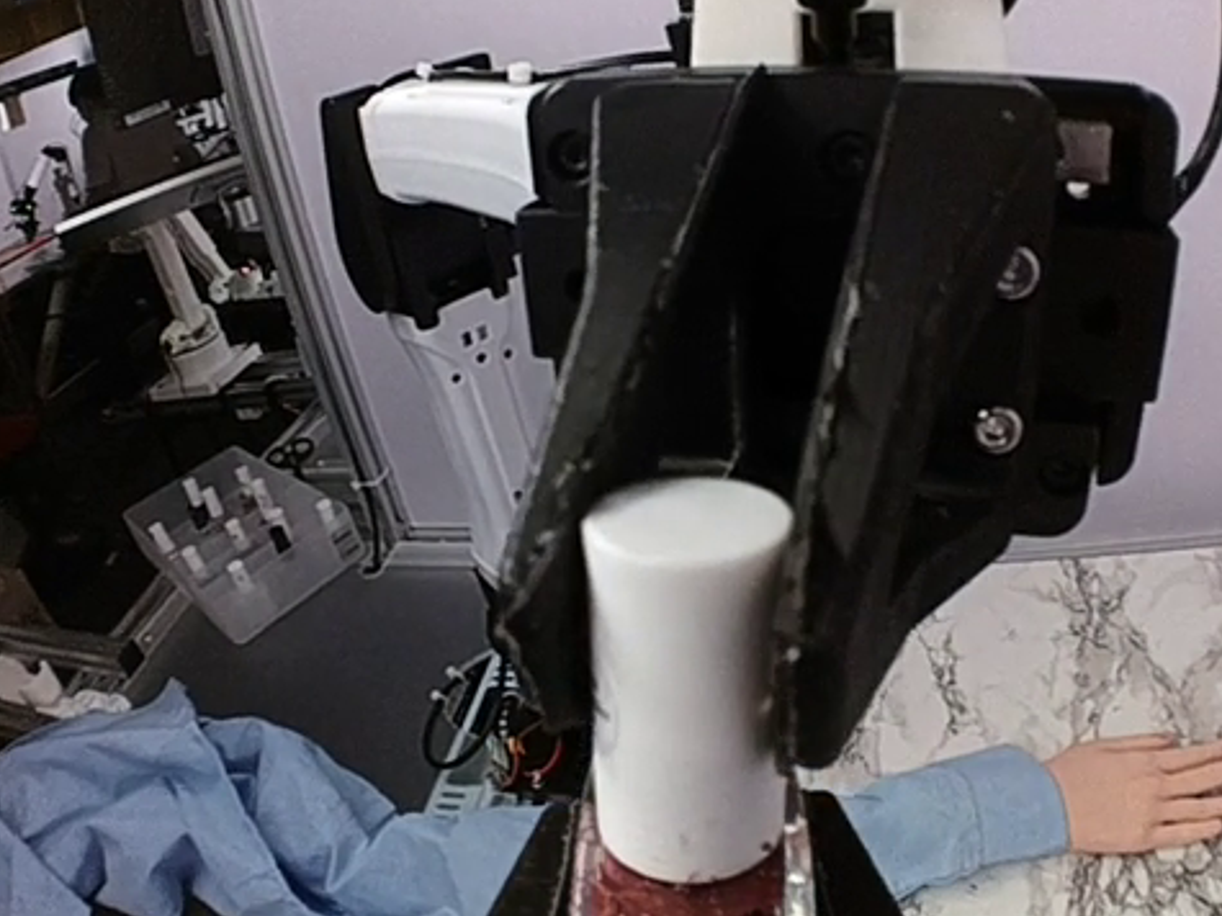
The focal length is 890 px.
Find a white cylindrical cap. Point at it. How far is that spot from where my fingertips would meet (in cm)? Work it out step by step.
Where the fingertips would meet: pixel (686, 838), depth ≈ 9.4 cm
White cylindrical cap: pixel (685, 551), depth ≈ 5.9 cm
Forward = object depth - fingertip depth = 5.9 - 9.4 = -3.5 cm
Right of the fingertips ≈ -0.1 cm
Down from the fingertips ≈ -4.1 cm
Distance = √(forward² + right² + down²) = √((-3.5)² + (-0.1)² + (-4.1)²) = 5.4 cm
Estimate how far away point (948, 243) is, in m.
0.08
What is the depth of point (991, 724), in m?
0.56
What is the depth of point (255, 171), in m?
0.70
